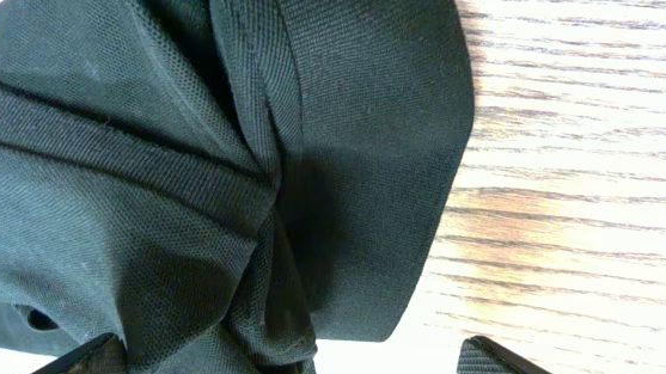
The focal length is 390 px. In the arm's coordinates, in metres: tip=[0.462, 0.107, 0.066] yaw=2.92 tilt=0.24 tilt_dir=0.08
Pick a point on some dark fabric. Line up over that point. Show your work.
Dark fabric: at (188, 166)
Going straight down, the gripper lands at: (322, 250)
Error right in the picture ≈ -0.033 m
Error up in the picture ≈ 0.038 m
Picture right, in the arm's axes = (cos(yaw), sin(yaw)) = (cos(2.92), sin(2.92)) = (-0.976, 0.220)
Picture up, in the arm's axes = (-sin(yaw), cos(yaw)) = (-0.220, -0.976)
Move = error right × picture right + error up × picture up = -0.033 × (-0.976, 0.220) + 0.038 × (-0.220, -0.976) = (0.024, -0.044) m
Goal = tip + move = (0.462, 0.107) + (0.024, -0.044) = (0.486, 0.063) m
Distance to move = √(0.024² + (-0.044)²) = 0.050 m
Lined up before the move (within 0.02 m)? 0.050 ≥ 0.02, so no
